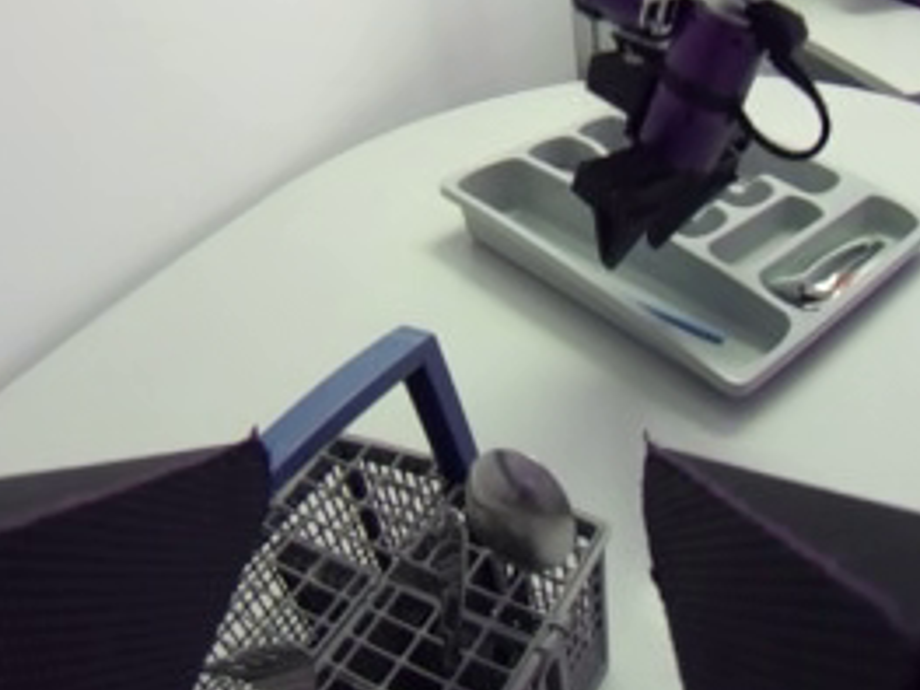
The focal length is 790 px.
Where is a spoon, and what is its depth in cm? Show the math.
Pixel: (519, 502)
Edge pixels: (470, 476), (574, 546)
Span in pixels = √((574 - 470)² + (546 - 476)²) = 125 px
Actual span ≈ 4.1 cm
Depth = focal length · actual span / span in pixels = 790 · 4.1 / 125 = 25.9 cm
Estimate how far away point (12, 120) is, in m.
0.62
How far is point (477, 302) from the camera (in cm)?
66.7
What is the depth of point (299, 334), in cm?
66.0
